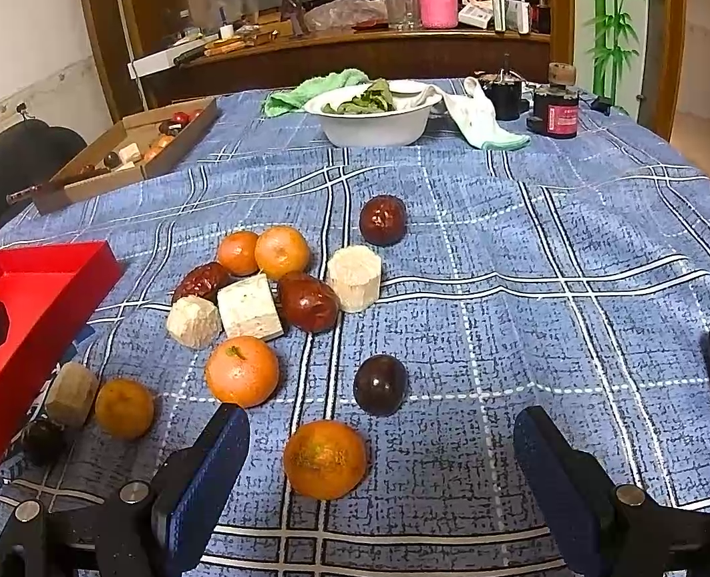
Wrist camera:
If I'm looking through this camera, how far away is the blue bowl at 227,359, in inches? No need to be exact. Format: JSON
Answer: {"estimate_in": null}
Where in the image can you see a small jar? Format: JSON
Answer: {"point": [554, 109]}
